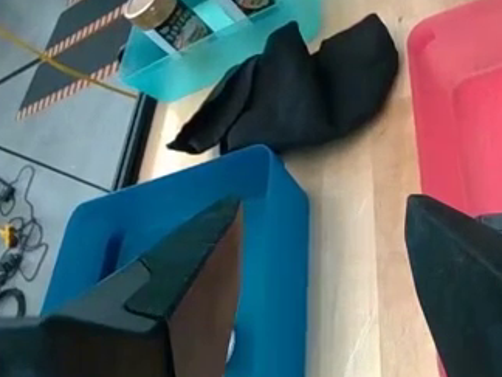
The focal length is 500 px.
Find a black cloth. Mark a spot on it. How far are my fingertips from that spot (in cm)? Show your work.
Where the fingertips would meet: at (324, 224), depth: about 11.0 cm
Black cloth: at (296, 98), depth: about 43.0 cm
Forward = object depth - fingertip depth = 43.0 - 11.0 = 32.0 cm
Right of the fingertips: about 0.6 cm
Down from the fingertips: about -5.1 cm
Straight-line distance = sqrt(forward^2 + right^2 + down^2) = sqrt(32.0^2 + 0.6^2 + (-5.1)^2) = 32.4 cm
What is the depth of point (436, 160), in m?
0.327
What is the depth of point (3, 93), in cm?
358.7
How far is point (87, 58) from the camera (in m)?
3.023
